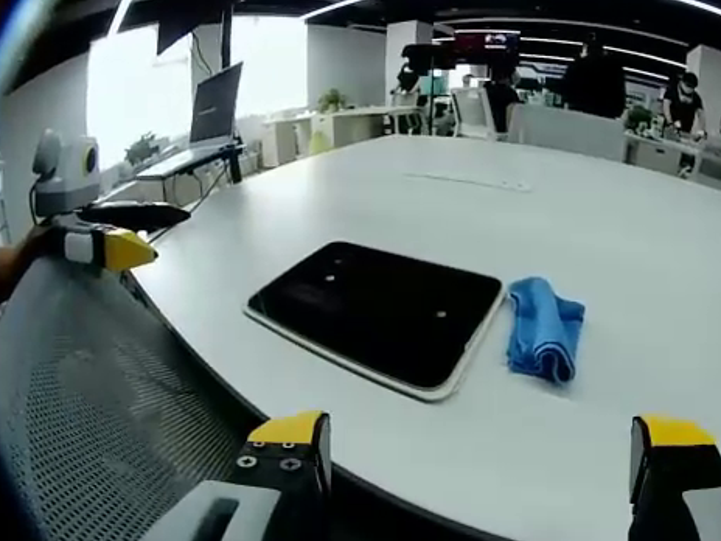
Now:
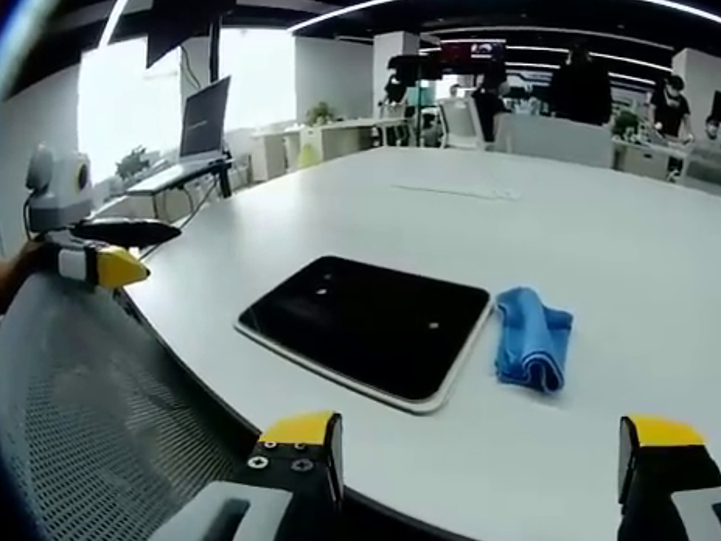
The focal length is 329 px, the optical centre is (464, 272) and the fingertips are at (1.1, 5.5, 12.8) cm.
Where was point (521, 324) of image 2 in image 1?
[533, 314]
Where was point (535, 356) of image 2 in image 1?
[547, 346]
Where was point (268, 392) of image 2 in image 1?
[275, 377]
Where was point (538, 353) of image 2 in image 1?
[550, 343]
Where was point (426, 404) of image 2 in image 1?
[436, 392]
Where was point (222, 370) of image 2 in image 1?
[230, 355]
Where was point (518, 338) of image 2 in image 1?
[530, 327]
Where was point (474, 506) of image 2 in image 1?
[482, 496]
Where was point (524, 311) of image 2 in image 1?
[536, 301]
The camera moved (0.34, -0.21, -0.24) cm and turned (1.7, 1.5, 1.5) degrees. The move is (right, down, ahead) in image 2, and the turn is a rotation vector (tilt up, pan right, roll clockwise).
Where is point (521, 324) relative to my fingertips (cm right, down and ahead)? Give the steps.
Same point in image 1: (533, 314)
Lens distortion: small
Without the rotation = (533, 314) rotated by (-1.7, -1.5, -1.5) degrees = (526, 322)
Disparity in x = 526 - 521 = 5 px, too small to triangulate
Estimated depth: about 25.9 cm
Right of the camera = (x - centre x) * depth / focal length = (521 - 464) * 25.9 / 329 = 4.5 cm
Down from the camera = (y - centre y) * depth / focal length = (324 - 272) * 25.9 / 329 = 4.1 cm
Offset = (right, down, depth) - fingertips = (4.5, 4.1, 25.9) - (1.1, 5.5, 12.8) = (3.4, -1.4, 13.1) cm
If I closed now, would that point be between the fingertips? no
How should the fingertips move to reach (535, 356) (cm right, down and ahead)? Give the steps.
Same point in image 1: (547, 346)
Lens distortion: small
Without the rotation = (547, 346) rotated by (-1.7, -1.5, -1.5) degrees = (540, 354)
Disparity in x = 540 - 535 = 5 px, too small to triangulate
Estimated depth: about 21.7 cm
Right of the camera: about 4.8 cm
Down from the camera: about 5.8 cm
Offset = (right, down, depth) - fingertips = (4.8, 5.8, 21.7) - (1.1, 5.5, 12.8) = (3.7, 0.3, 8.9) cm
If I closed now, would that point be between the fingertips? no
